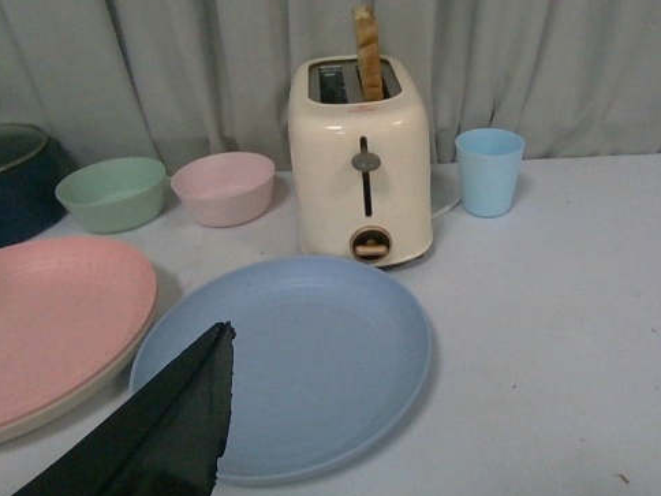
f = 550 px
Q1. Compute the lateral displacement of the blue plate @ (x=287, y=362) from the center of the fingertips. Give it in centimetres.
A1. left: 9.0

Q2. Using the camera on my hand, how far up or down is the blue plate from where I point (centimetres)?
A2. down: 25.7

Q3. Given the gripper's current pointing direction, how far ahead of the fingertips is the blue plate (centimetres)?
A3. 23.5

